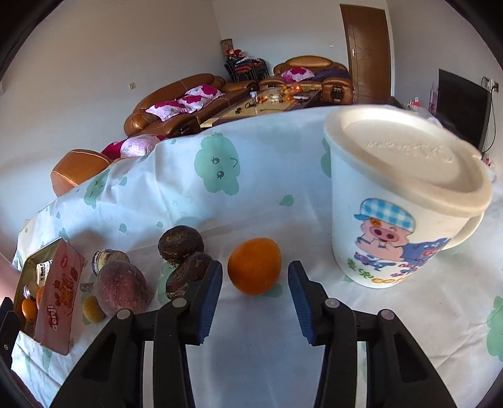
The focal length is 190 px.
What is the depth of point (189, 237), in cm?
15.2
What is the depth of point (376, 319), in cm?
6.3
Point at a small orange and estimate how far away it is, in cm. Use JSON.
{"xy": [254, 265], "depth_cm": 11.5}
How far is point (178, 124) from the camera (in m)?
1.75
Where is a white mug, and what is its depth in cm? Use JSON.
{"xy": [411, 189], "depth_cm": 4.5}
